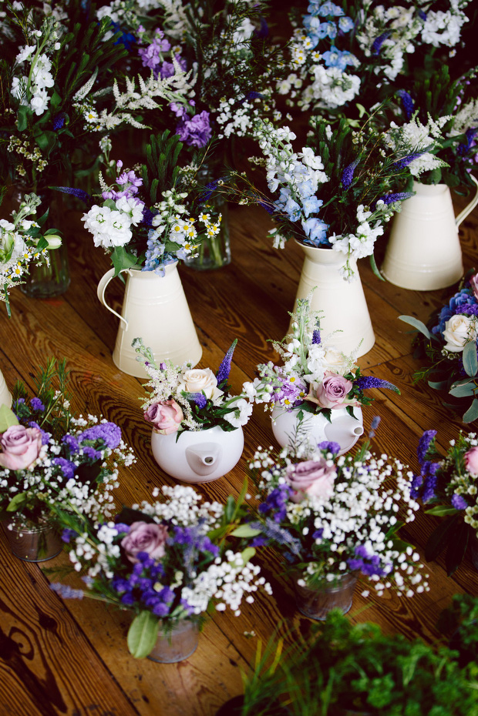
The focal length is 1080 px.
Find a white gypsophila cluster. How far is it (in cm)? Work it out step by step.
Pixel: (355, 519)
Edge pixels: (259, 448), (427, 583)
Size in the image = sqrt((427 - 259)^2 + (583 - 448)^2) = 216 px
Physical size ≈ 25.7 cm
Depth = focal length * physical size / size in the image = 1080 * 25.7 / 216 = 128.5 cm
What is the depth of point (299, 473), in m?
1.282
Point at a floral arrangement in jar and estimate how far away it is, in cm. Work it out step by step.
Pixel: (167, 562)
Edge pixels: (52, 585), (254, 550)
Size in the image = sqrt((254 - 52)^2 + (585 - 550)^2) = 205 px
Physical size ≈ 23.2 cm
Depth = focal length * physical size / size in the image = 1080 * 23.2 / 205 = 122.2 cm
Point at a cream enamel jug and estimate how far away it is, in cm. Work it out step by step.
Pixel: (153, 319)
Edge pixels: (137, 269), (165, 360)
Size in the image = sqrt((165 - 137)^2 + (360 - 269)^2) = 95 px
Physical size ≈ 14.9 cm
Depth = focal length * physical size / size in the image = 1080 * 14.9 / 95 = 169.4 cm
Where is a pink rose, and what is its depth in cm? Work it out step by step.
Pixel: (311, 479)
Edge pixels: (288, 483), (336, 473)
Size in the image = sqrt((336 - 288)^2 + (483 - 473)^2) = 49 px
Physical size ≈ 5.7 cm
Depth = focal length * physical size / size in the image = 1080 * 5.7 / 49 = 125.6 cm
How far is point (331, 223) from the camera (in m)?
1.575
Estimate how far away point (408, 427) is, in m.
1.614
